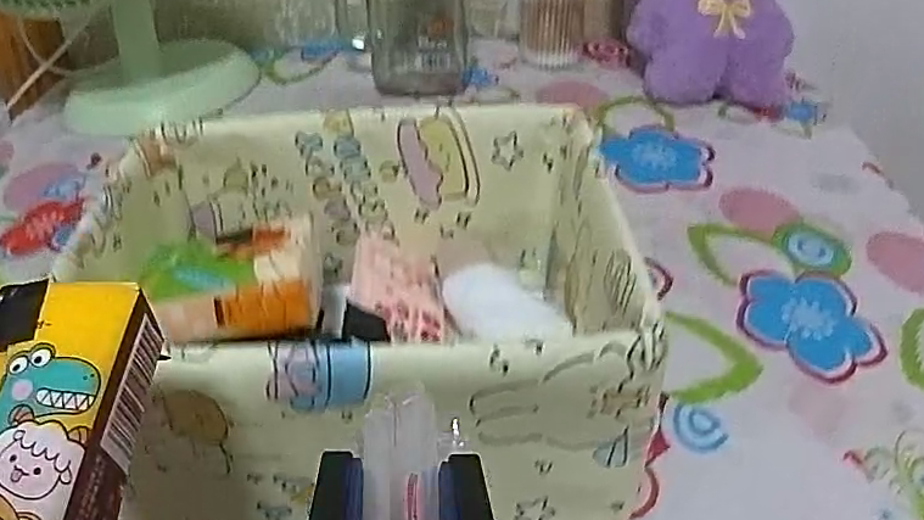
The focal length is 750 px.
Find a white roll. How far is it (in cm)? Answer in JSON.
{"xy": [508, 302], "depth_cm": 28.6}
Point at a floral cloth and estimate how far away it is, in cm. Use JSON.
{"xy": [830, 430], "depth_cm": 28.0}
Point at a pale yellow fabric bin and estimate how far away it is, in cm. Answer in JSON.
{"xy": [526, 430], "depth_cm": 21.2}
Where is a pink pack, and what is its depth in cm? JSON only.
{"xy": [398, 302], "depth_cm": 29.1}
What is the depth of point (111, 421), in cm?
13.1
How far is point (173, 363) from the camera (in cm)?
19.8
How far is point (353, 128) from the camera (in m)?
0.32
